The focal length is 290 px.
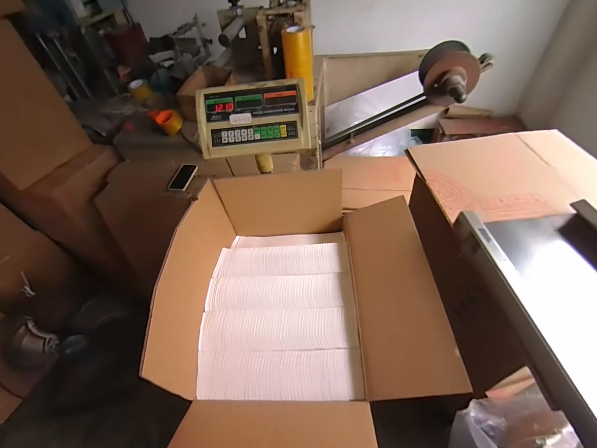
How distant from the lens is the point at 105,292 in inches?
50.56

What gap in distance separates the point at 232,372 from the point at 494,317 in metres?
0.76

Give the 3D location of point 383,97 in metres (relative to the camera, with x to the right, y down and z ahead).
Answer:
(0.614, -0.909, 2.068)

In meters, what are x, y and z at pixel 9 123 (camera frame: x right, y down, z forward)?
(-1.050, -0.364, 1.040)

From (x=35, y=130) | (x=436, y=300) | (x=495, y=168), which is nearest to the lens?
(x=436, y=300)

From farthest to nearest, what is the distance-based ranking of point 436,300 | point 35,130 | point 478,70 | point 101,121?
point 101,121, point 478,70, point 35,130, point 436,300

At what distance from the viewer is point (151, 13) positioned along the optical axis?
1592 millimetres

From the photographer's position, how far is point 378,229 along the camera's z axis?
739 mm

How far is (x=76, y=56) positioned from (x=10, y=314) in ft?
3.83

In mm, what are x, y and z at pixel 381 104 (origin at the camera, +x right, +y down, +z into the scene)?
(615, -877, 2109)

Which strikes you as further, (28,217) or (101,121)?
(101,121)

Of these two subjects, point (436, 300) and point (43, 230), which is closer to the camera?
point (436, 300)

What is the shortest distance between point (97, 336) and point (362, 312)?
1.23 meters

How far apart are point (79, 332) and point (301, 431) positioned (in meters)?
1.20

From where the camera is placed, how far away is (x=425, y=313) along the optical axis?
57.8 centimetres

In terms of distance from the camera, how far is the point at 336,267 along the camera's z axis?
775 mm

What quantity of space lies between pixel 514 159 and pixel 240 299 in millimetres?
884

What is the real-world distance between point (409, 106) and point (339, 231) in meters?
0.96

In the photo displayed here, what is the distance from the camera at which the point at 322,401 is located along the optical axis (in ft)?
1.83

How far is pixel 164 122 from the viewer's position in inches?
47.85

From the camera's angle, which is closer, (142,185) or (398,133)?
(142,185)

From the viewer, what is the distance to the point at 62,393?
1301 mm

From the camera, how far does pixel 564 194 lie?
71.2 centimetres
